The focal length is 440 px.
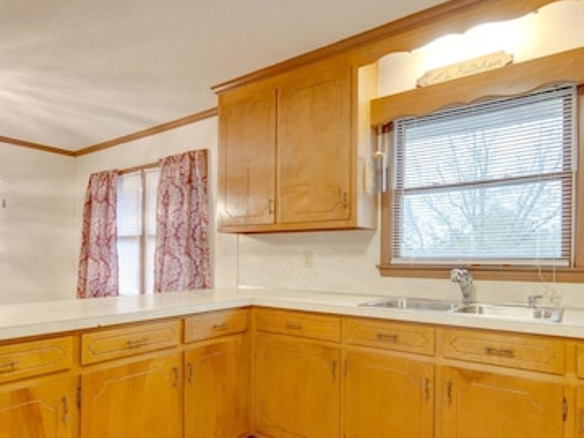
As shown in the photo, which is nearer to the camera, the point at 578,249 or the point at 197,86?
the point at 578,249

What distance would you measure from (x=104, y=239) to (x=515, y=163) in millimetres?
3972

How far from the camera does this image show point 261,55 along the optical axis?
291cm

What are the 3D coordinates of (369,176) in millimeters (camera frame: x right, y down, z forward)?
(457, -249, 2830)

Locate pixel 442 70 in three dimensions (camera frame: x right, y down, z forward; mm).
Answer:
(837, -830, 2722)

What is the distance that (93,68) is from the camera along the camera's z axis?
303cm

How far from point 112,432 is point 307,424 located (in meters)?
1.10

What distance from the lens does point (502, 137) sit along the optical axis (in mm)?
2626

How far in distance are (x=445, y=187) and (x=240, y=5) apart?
153 centimetres

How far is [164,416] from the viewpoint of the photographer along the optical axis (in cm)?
206

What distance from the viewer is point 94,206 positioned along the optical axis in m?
4.83

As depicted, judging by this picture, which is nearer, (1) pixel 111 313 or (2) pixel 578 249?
(1) pixel 111 313

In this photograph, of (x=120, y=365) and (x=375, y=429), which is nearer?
(x=120, y=365)

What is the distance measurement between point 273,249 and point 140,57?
161 centimetres

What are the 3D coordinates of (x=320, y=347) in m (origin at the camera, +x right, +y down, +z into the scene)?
(0.14, 0.72, 2.40)

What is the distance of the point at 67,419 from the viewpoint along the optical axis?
5.30ft

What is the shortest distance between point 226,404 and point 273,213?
1.25 meters

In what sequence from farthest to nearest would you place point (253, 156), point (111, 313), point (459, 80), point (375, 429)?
point (253, 156)
point (459, 80)
point (375, 429)
point (111, 313)

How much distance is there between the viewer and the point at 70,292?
524 centimetres

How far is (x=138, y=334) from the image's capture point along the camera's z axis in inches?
76.9

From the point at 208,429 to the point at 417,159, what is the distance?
2.04m

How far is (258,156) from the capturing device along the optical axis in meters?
3.08

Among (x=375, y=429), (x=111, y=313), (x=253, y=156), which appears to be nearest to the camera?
(x=111, y=313)
